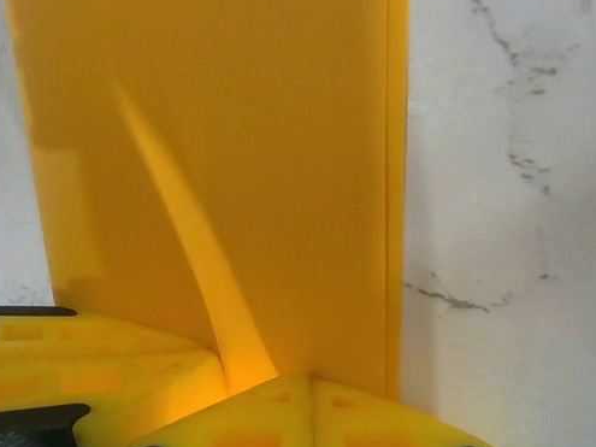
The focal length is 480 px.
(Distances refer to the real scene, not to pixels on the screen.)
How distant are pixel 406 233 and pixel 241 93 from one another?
0.032 meters

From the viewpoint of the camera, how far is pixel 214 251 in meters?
0.085

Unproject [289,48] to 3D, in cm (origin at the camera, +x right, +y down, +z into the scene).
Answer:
(-0.1, -2.4, 6.4)

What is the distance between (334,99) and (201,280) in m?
0.044

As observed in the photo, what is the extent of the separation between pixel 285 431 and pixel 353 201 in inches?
1.35

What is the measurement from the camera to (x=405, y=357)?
0.066 meters

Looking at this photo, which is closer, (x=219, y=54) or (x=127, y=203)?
(x=219, y=54)

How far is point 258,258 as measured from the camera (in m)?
0.079

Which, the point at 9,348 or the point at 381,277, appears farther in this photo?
the point at 9,348

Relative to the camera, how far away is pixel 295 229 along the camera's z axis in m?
0.072

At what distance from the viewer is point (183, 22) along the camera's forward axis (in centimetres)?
7.5

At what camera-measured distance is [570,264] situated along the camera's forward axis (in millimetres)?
50

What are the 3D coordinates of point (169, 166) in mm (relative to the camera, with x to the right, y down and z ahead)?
(-23, -10, 86)

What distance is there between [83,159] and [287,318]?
0.058 meters

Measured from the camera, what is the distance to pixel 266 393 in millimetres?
82

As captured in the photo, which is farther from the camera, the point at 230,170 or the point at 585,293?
the point at 230,170

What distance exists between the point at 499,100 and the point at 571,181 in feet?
0.037

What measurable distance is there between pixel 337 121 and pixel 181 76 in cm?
3.1

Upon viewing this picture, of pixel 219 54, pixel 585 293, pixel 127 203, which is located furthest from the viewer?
pixel 127 203

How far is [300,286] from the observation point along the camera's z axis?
74 millimetres

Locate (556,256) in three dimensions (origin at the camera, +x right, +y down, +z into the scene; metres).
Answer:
(0.028, 0.004, 0.051)

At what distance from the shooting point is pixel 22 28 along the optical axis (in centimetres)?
10.3

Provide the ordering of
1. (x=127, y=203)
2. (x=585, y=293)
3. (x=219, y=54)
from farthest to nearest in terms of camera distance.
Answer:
(x=127, y=203)
(x=219, y=54)
(x=585, y=293)
